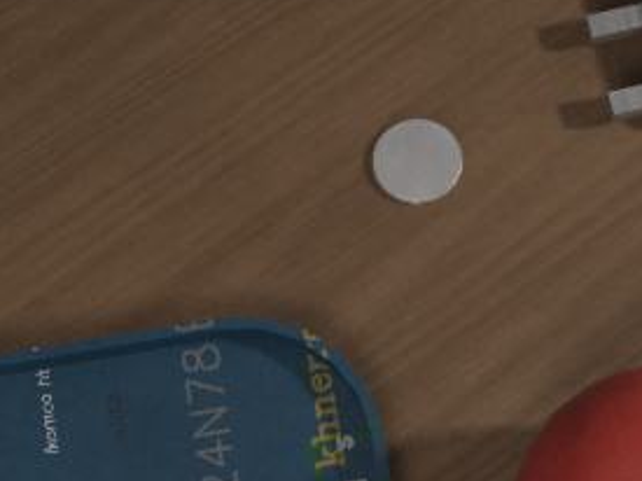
**How far is the coin at (416, 162) from where the picture was taken? (Unit: cm)**
63.7 centimeters

**For this image, is the point at (248, 328) less than 40 centimeters away from the camera?**
No

**distance from camera to the point at (85, 393)? (Unit: cm)**
62.1 centimeters

**What's the z-distance of the point at (31, 381) from the camera? (Unit: cm)**
62.3 centimeters

**Find the depth of the point at (549, 400). (Unit: cm)**
61.5 centimeters

**depth of the point at (15, 64)
(Unit: cm)**
65.7 centimeters

**Give me the range from the camera to the point at (426, 197). (Unit: cm)**
63.4 centimeters

